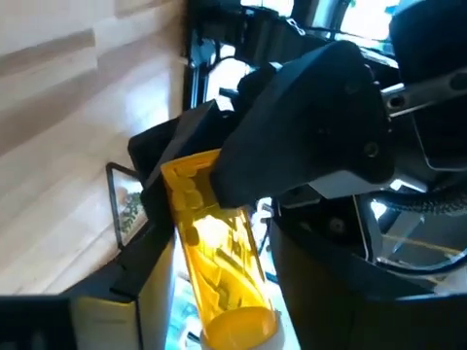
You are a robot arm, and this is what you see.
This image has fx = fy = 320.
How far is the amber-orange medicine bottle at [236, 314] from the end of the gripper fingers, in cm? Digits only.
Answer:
2.9
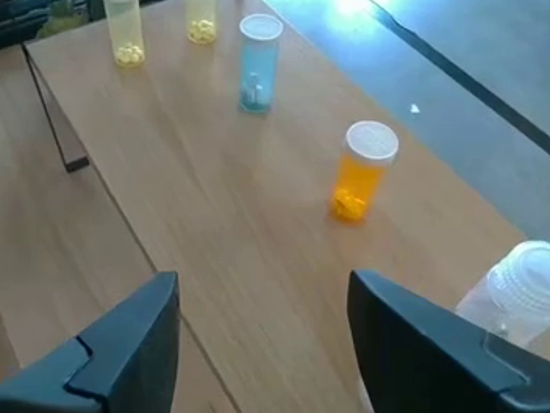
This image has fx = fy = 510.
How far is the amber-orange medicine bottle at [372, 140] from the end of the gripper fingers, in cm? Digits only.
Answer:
16.9
